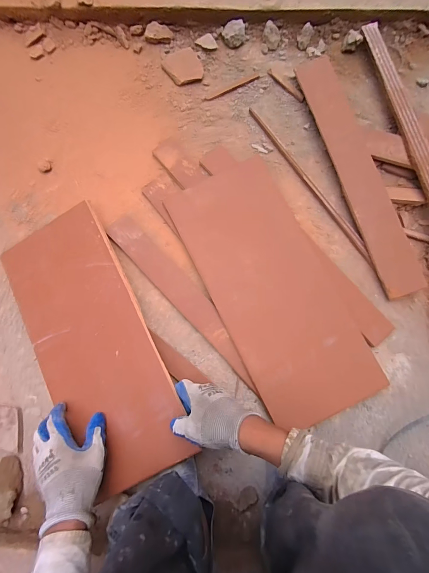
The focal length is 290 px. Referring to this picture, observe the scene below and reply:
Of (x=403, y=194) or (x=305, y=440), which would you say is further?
(x=403, y=194)

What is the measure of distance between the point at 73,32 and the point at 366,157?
686 mm

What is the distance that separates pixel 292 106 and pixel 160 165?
0.304m

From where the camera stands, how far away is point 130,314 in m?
0.516

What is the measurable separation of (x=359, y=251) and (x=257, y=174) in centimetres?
25.0

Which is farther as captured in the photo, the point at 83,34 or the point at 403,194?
the point at 83,34

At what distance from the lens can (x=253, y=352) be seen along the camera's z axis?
1.800 feet

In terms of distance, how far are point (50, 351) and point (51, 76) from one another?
60.0cm

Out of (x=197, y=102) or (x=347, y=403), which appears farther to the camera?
(x=197, y=102)

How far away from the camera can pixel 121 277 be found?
1.751 feet

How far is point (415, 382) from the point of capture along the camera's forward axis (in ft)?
1.779

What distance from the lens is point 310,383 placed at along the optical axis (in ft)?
1.756

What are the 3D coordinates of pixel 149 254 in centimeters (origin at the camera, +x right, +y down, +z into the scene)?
(-13.0, -6.4, 58.7)

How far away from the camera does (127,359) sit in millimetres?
503

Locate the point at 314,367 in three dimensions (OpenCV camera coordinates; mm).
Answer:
(185, 149, 540)

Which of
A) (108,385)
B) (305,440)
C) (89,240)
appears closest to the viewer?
(305,440)

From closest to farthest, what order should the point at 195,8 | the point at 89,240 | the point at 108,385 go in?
the point at 108,385
the point at 89,240
the point at 195,8

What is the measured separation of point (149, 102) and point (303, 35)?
1.159ft

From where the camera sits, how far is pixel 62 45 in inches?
25.78

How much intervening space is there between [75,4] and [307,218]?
0.652 m

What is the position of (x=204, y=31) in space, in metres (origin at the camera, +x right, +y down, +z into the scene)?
(-0.023, -0.560, 0.646)

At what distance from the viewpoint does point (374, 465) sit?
34.3 cm

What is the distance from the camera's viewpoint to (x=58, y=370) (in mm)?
531
